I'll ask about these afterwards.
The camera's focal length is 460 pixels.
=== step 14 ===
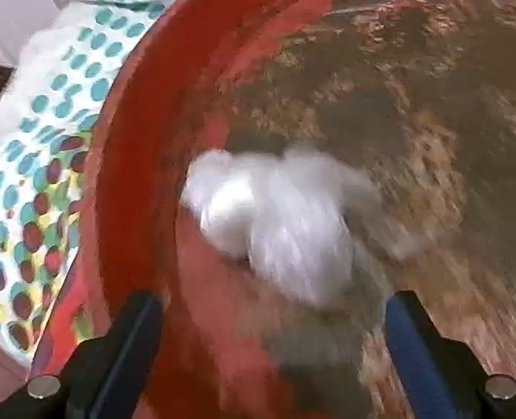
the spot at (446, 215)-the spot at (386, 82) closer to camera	spot at (446, 215)
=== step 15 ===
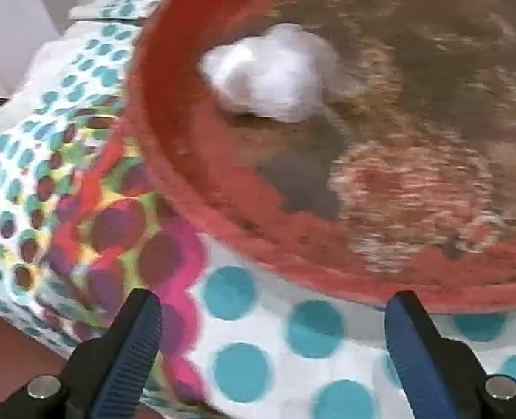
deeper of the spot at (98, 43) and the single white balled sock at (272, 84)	spot at (98, 43)
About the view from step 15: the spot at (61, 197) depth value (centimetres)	39
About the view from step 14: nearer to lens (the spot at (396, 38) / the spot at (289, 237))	spot at (289, 237)
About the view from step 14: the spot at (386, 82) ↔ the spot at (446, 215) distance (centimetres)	7
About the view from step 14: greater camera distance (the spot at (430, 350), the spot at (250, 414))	spot at (250, 414)
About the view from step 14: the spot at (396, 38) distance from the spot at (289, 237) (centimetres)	13
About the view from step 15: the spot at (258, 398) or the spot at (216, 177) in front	spot at (258, 398)
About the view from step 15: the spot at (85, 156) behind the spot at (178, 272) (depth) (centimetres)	17
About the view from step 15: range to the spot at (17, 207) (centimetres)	40
